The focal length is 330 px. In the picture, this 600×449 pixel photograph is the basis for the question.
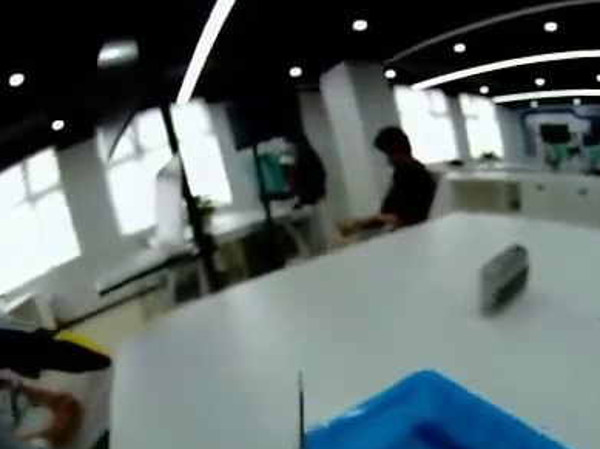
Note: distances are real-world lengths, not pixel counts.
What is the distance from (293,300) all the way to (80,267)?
4012 millimetres

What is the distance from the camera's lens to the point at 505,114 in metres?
5.791

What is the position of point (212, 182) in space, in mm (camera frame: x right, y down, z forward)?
(-1139, -581, 4199)

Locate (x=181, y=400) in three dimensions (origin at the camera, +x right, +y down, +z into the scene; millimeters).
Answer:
(-146, 205, 333)

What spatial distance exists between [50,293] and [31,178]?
1.549 m

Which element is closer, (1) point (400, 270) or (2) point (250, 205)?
(1) point (400, 270)

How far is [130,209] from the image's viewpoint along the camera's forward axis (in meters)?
3.755

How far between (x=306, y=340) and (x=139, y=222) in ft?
12.920

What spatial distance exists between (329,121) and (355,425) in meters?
4.893

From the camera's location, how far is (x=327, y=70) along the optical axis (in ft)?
13.716

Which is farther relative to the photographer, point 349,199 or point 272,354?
point 349,199

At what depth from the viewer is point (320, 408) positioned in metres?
0.280

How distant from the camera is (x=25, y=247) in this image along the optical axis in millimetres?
3137

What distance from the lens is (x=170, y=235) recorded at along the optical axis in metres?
0.866

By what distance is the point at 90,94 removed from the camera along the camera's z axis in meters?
2.929

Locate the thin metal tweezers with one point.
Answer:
(298, 428)

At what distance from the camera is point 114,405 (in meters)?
0.341

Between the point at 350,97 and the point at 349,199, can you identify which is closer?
the point at 350,97
